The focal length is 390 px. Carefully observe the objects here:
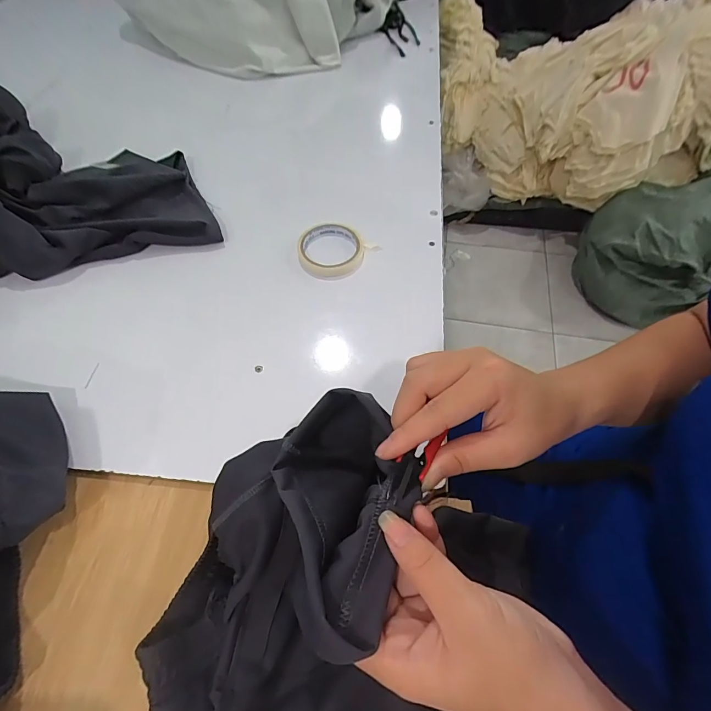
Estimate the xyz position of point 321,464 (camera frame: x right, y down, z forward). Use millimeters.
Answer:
(-26, 83, 300)

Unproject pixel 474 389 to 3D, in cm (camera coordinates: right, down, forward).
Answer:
(7.0, 2.0, 22.8)

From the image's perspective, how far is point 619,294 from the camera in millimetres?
1341

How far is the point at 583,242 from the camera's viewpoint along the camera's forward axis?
4.787 feet

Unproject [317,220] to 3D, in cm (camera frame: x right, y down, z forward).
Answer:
(-13.4, -47.5, 137.5)

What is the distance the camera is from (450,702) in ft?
0.589

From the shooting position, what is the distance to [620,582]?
0.291m

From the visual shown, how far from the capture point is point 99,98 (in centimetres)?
100.4

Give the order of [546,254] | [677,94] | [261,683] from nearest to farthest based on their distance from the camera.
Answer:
[261,683] → [677,94] → [546,254]

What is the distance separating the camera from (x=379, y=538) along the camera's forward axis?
0.691 ft

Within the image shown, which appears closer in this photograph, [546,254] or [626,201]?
[626,201]

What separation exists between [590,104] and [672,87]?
21.9 centimetres

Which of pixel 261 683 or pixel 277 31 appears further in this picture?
pixel 277 31

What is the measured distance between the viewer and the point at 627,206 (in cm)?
132.3

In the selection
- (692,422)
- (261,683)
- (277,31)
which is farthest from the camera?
(277,31)

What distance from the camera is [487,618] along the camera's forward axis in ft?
0.593

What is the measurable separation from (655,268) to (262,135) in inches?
48.35

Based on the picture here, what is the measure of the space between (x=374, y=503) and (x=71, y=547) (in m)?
0.331

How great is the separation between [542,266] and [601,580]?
1.521 m

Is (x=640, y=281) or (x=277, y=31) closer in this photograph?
(x=277, y=31)

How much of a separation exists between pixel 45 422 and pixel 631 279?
1548 millimetres

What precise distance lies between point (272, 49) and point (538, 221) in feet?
4.063

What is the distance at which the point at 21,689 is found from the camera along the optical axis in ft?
1.030
